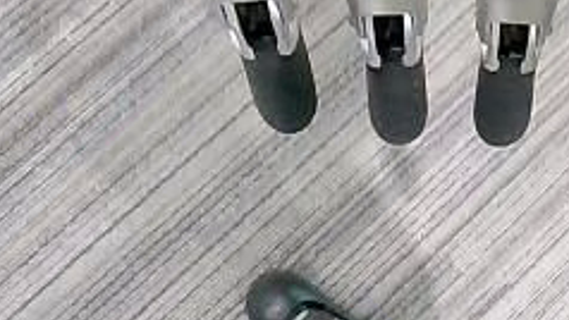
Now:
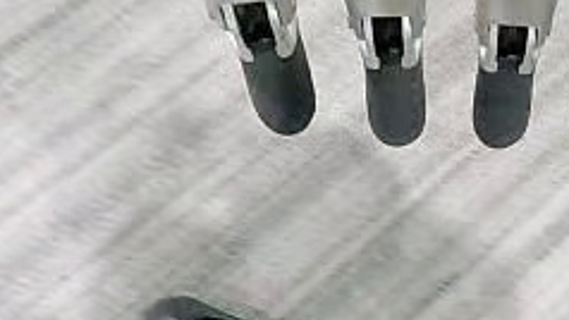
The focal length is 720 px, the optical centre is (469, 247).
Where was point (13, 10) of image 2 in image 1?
[67, 51]
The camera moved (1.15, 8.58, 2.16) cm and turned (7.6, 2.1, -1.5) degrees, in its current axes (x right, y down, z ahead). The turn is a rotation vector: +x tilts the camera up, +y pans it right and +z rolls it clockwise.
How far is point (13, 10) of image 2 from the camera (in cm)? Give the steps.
In image 1: (67, 51)
Lens distortion: small
Corrected for the turn = (67, 51) rotated by (-7.6, -2.1, 1.5) degrees = (48, 137)
Shift in y = 137 - 10 = 127 px
Pixels from centre = 137 - 247 = -110 px
Depth = (focal length × move down - pixels from centre × move ahead) / shift = (720 × 8.58 - (-110) × 2.16) / 127 = (6177.6 - (-237.6)) / 127 = 6415.2 / 127 = 50.5 cm
